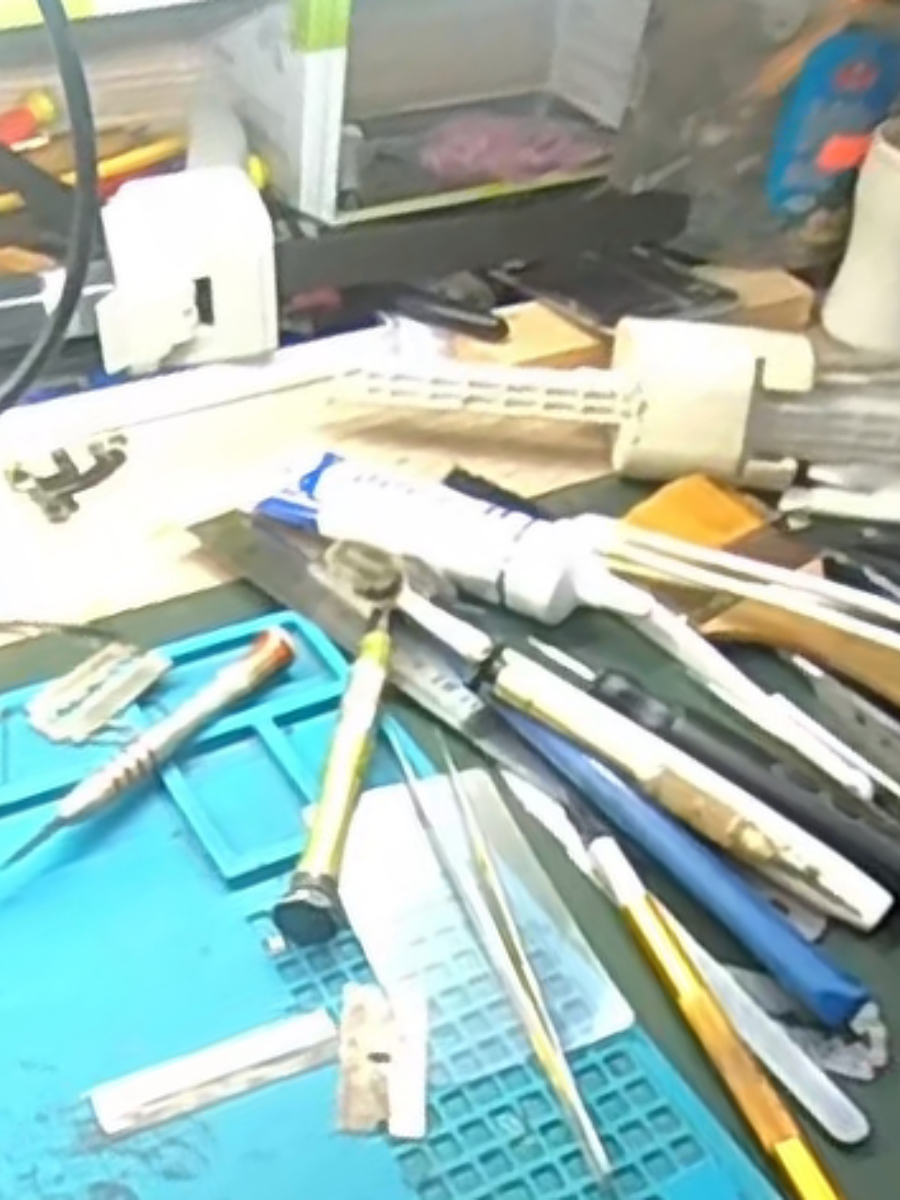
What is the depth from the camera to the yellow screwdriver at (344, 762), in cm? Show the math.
Edge pixels: (390, 616), (285, 941)
Physical size across the line of sight ~ 9.4 cm
Size in pixels = sqrt((390 - 285)**2 + (941 - 616)**2) = 342 px
Focal length ~ 1490 px
Distance from the camera = focal length * physical size / size in pixels = 1490 * 9.4 / 342 = 41.0 cm
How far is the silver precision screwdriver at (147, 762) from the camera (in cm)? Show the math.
Edge pixels: (5, 867), (289, 637)
Physical size across the line of sight ~ 10.1 cm
Size in pixels = sqrt((289 - 5)**2 + (867 - 637)**2) = 365 px
Distance from the camera = focal length * physical size / size in pixels = 1490 * 10.1 / 365 = 41.2 cm
